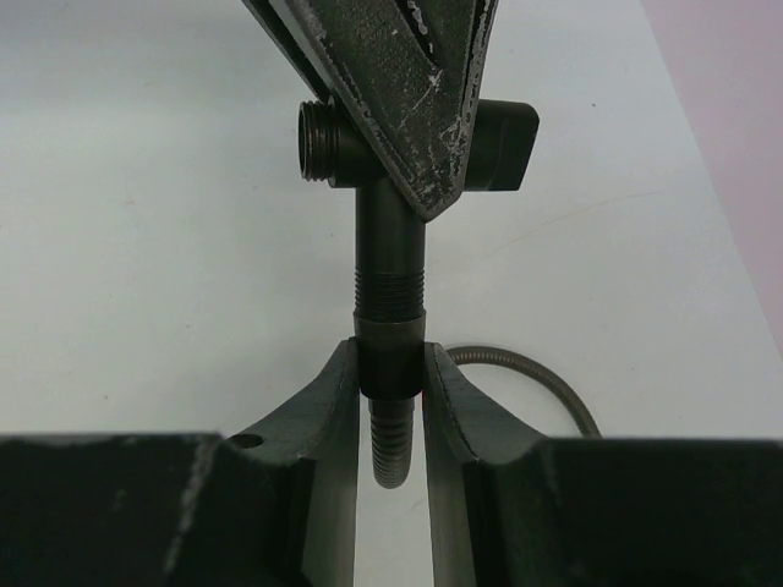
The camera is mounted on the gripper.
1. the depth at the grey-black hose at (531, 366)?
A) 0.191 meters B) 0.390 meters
B
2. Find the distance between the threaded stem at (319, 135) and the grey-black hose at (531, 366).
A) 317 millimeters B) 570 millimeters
A
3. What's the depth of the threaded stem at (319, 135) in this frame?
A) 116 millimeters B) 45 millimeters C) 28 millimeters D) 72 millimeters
A
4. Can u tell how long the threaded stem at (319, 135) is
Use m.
0.019 meters.
